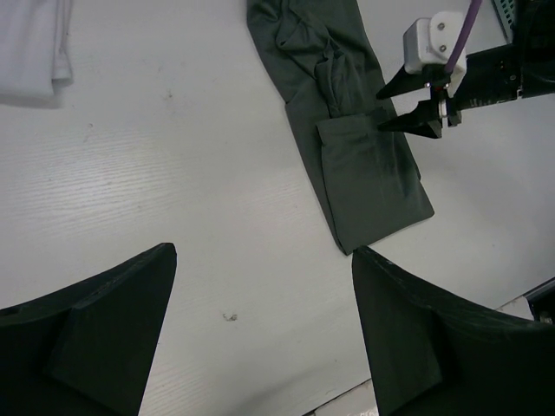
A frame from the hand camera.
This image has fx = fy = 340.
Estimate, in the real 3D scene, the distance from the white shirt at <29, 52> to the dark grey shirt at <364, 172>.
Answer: 40.5 centimetres
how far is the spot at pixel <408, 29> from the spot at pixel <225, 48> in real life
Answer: 23.5 centimetres
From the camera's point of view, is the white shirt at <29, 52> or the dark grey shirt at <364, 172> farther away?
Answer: the dark grey shirt
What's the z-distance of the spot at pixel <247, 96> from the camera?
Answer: 44.1 centimetres
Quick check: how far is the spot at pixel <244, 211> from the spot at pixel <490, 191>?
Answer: 42.7 centimetres
